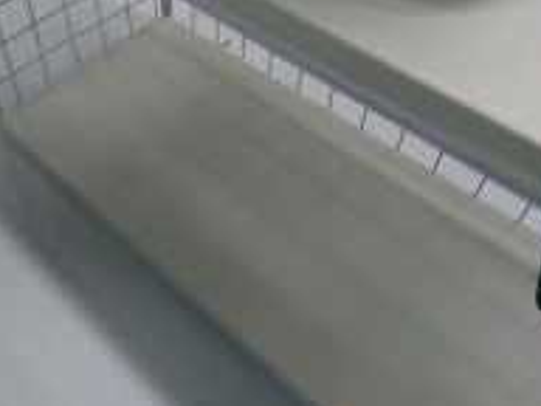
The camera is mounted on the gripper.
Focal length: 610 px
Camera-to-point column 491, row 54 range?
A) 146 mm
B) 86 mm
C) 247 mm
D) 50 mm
A
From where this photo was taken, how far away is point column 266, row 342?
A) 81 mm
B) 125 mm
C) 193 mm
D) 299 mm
D
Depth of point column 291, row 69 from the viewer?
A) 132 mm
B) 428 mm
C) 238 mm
B
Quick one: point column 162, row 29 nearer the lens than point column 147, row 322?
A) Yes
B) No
B
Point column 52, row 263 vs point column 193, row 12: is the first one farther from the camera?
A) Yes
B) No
B
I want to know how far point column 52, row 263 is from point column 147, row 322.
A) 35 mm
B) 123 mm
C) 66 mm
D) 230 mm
C
